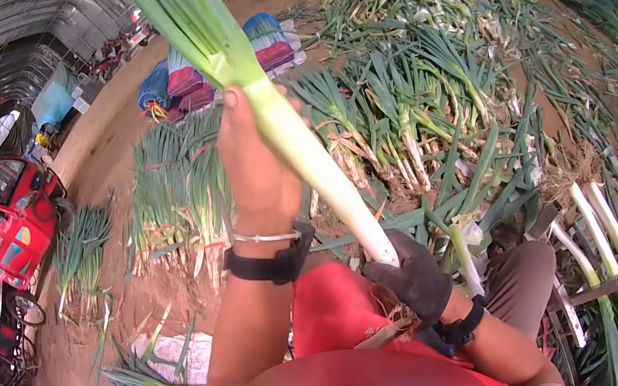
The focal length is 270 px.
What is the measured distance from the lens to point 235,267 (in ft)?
0.78

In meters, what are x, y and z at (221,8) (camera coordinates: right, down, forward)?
(-0.058, -0.128, 0.146)

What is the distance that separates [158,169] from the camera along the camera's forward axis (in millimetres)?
1241

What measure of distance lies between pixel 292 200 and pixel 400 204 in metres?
0.71

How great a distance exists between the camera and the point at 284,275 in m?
0.25

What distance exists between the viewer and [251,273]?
0.779ft

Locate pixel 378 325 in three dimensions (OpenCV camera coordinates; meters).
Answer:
(0.123, 0.227, 0.414)

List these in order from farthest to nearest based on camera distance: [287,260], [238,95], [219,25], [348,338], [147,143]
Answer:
[147,143], [348,338], [287,260], [238,95], [219,25]

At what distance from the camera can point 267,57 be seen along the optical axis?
5.620ft

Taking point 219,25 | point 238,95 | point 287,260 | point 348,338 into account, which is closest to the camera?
point 219,25

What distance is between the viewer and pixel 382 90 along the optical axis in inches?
40.30

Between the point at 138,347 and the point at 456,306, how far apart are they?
1506 millimetres

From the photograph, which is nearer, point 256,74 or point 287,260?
point 256,74

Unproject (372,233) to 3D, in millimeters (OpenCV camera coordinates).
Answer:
(70, 43, 285)

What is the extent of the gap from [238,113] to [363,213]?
15.9 centimetres

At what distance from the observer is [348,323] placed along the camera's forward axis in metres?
0.41

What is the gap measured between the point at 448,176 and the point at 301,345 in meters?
0.76

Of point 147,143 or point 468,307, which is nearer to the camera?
point 468,307

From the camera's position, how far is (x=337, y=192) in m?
0.26

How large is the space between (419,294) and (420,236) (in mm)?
505

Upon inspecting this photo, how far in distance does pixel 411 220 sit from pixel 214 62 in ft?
2.39

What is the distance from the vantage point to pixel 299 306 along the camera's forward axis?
0.44 m
